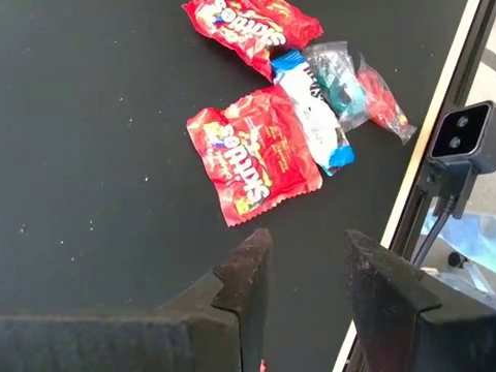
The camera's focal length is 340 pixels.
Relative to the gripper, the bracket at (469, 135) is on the right.
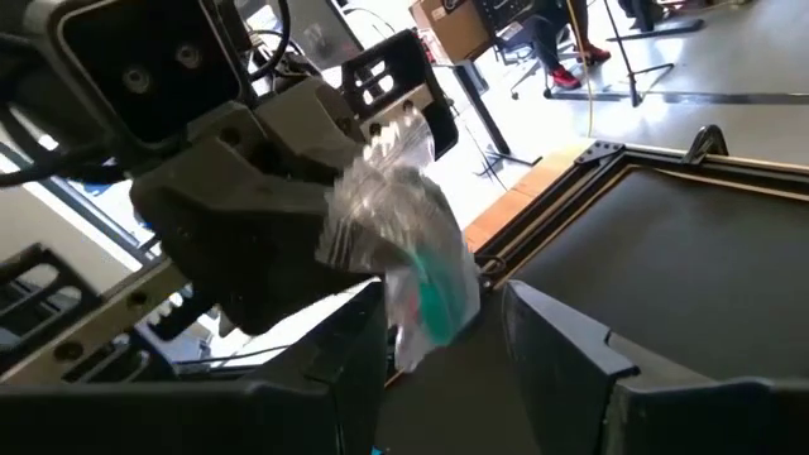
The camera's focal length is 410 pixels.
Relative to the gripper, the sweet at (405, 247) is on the left.
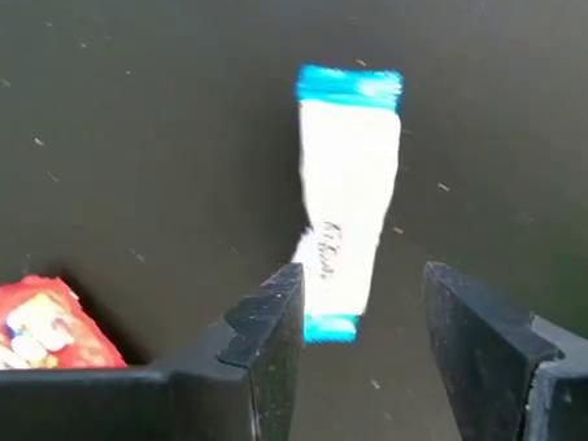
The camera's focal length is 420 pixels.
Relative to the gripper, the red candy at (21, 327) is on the left.
